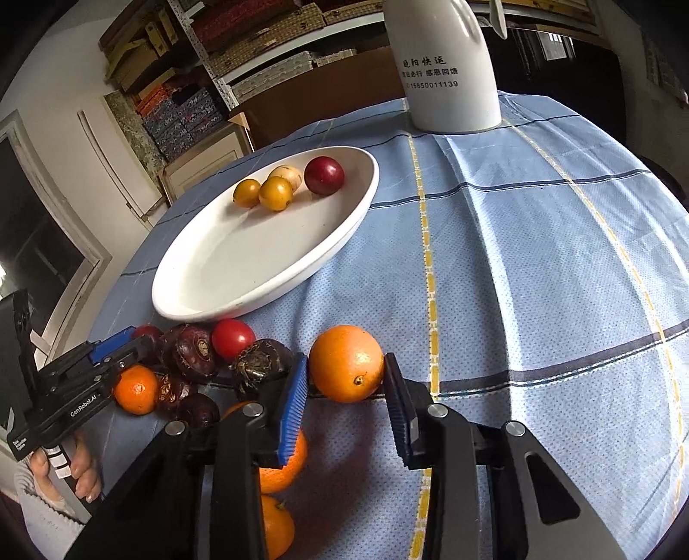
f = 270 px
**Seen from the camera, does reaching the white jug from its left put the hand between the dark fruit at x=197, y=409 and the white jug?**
yes

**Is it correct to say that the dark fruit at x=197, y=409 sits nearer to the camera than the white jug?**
yes

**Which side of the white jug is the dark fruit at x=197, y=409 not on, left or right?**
right

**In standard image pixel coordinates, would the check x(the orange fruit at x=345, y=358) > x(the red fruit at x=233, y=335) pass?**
yes

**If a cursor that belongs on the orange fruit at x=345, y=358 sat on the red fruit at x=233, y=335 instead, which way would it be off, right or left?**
left

